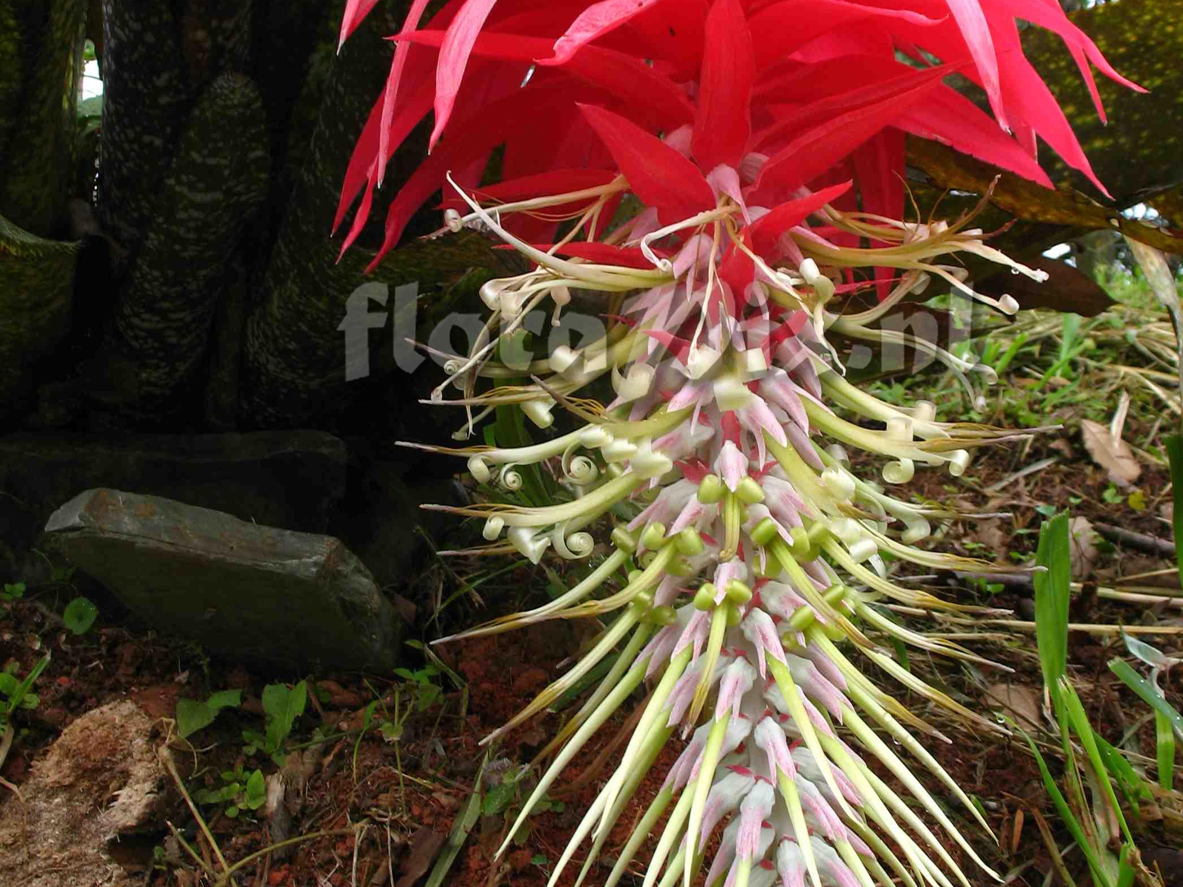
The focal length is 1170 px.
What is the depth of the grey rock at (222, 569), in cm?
58.8
